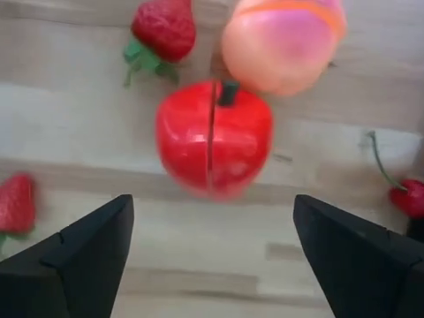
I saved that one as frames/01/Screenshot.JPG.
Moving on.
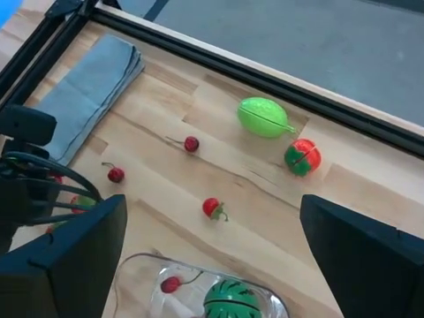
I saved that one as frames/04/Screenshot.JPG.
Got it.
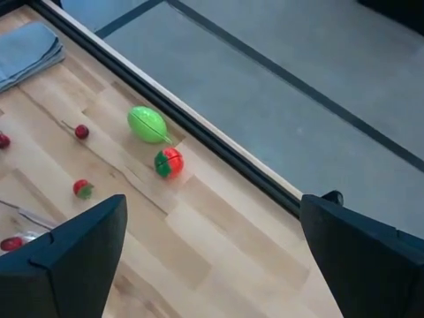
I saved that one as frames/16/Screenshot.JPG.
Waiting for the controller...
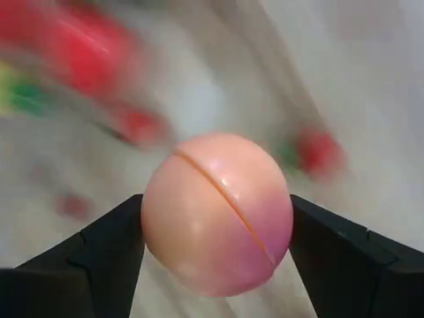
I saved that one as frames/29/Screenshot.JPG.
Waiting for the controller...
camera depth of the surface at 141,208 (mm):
91
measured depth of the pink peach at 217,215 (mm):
75
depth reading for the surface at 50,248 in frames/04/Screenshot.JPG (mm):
63
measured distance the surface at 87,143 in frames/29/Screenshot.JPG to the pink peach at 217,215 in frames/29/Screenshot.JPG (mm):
216
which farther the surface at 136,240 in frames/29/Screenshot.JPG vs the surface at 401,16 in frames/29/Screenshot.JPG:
surface at 401,16 in frames/29/Screenshot.JPG
